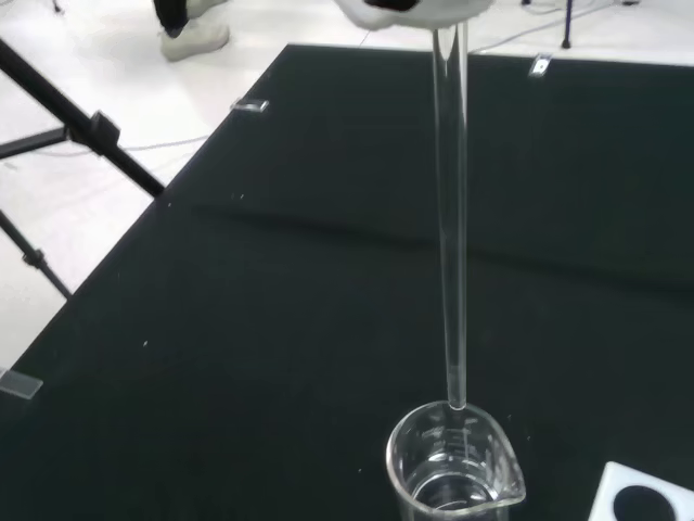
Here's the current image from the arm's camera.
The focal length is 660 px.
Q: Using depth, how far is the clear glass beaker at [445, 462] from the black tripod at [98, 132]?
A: ~0.501 m
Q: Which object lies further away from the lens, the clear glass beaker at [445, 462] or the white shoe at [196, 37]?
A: the white shoe
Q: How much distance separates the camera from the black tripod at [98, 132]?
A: ~0.703 m
